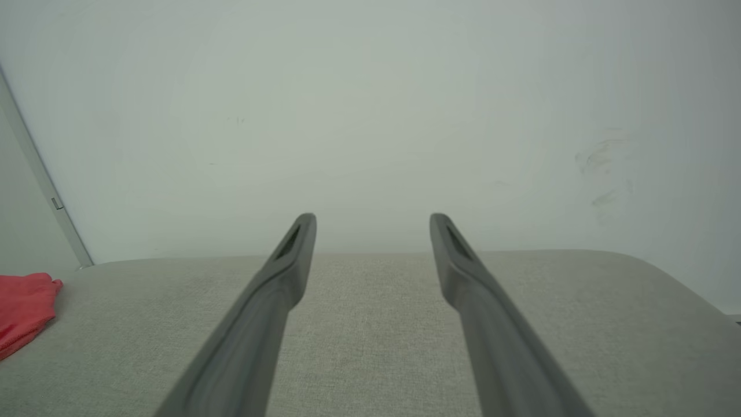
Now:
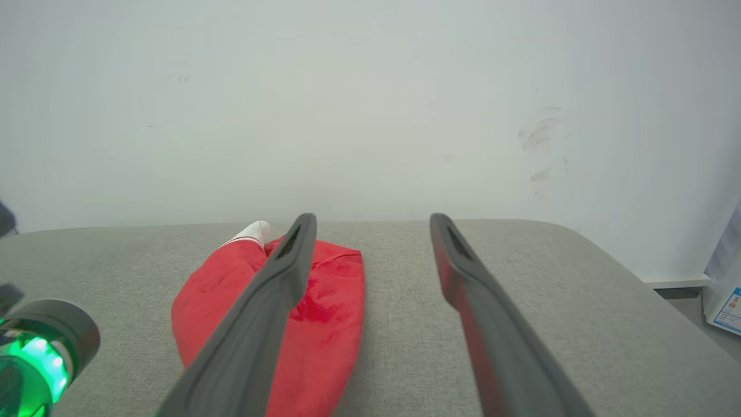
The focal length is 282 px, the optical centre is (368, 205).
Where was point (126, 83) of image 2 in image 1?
[191, 126]
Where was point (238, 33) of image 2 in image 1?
[291, 76]
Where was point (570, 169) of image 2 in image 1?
[636, 192]
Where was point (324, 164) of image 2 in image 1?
[371, 195]
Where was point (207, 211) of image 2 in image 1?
[260, 241]
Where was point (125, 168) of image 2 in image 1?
[188, 202]
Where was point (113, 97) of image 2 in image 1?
[179, 138]
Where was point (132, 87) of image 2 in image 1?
[196, 130]
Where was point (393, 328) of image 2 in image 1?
[461, 378]
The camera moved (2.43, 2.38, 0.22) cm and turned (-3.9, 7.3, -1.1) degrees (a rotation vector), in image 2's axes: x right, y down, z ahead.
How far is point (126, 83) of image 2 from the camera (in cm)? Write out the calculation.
Same point in image 1: (191, 126)
Lens distortion: too large to triangulate
Depth ≈ 57.6 cm
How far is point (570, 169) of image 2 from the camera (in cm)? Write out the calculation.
Same point in image 1: (636, 192)
Lens distortion: too large to triangulate
Depth ≈ 61.5 cm
